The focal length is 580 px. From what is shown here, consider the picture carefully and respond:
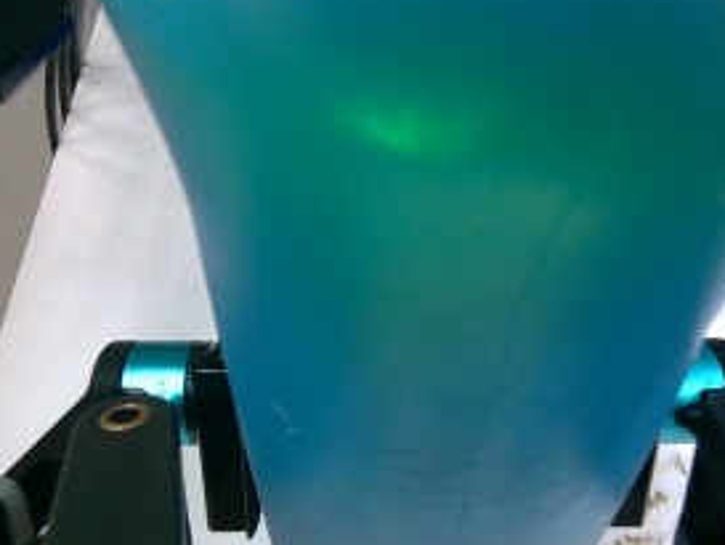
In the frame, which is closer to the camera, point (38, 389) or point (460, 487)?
point (460, 487)

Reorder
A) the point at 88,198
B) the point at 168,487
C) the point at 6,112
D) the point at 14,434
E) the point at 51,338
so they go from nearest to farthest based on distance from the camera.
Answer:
the point at 168,487 → the point at 14,434 → the point at 51,338 → the point at 88,198 → the point at 6,112

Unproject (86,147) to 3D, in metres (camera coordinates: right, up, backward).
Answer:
(-0.140, 0.063, -0.288)

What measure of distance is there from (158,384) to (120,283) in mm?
182

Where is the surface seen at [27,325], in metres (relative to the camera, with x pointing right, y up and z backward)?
(-0.140, -0.022, -0.235)

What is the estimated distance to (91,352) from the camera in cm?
22.9

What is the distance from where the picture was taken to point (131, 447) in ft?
0.205

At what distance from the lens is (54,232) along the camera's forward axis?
0.854ft

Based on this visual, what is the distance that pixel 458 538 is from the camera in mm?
75

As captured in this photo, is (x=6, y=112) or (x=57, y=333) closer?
(x=57, y=333)

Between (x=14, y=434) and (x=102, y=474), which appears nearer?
(x=102, y=474)

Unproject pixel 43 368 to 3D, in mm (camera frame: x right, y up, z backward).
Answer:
(-127, -38, -225)

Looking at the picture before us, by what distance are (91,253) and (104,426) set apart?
0.691 ft

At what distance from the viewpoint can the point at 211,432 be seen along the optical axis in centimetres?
8.3

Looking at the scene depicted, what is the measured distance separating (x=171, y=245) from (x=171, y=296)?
0.087ft

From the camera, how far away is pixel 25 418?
214 mm

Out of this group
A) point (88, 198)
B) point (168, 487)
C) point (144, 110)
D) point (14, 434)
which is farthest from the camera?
point (144, 110)

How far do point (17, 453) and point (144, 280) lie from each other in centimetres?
8.2

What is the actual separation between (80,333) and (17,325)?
0.093ft

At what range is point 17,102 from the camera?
3.857 ft

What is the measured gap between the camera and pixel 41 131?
1.132 m

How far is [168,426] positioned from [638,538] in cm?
18.5

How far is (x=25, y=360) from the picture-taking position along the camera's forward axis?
227 millimetres
